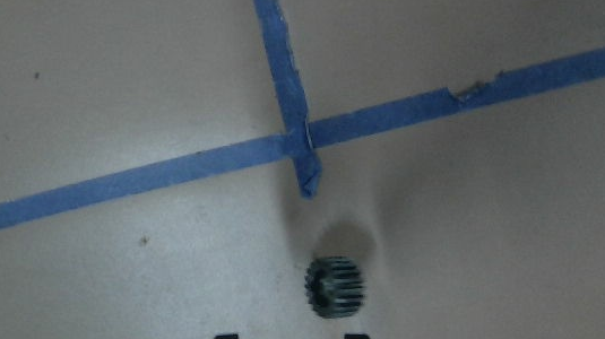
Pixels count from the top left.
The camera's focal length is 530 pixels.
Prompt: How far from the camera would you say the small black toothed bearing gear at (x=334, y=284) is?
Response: 19.4 centimeters, roughly.

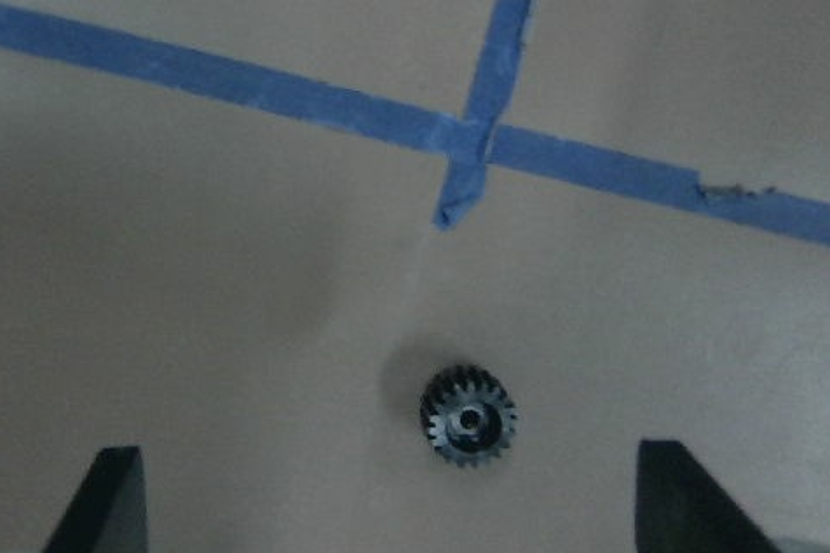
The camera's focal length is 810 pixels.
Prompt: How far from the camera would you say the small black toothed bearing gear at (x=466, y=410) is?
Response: 19.4 centimeters, roughly.

